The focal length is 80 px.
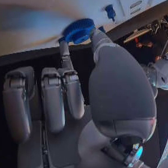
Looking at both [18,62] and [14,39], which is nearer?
[14,39]

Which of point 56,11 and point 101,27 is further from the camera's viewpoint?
point 101,27

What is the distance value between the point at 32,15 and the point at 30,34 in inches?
1.39

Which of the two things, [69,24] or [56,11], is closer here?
[56,11]

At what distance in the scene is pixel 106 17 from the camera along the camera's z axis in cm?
13.4

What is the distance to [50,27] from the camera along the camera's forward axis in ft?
0.317

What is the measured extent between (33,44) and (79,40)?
8.5cm

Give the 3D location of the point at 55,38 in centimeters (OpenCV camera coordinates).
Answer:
(-5.5, -6.7, 13.6)

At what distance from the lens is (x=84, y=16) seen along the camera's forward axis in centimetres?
10.3

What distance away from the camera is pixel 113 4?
93 millimetres

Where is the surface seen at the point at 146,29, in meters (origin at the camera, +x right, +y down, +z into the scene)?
(1.119, -0.707, 1.034)

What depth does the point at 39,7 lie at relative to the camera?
0.054 meters

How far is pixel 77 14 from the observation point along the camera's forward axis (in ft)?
0.295

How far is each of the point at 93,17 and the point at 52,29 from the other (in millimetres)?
70

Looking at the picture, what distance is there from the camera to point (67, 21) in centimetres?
9.9

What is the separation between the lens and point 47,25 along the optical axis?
87 mm

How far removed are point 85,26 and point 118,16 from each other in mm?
93
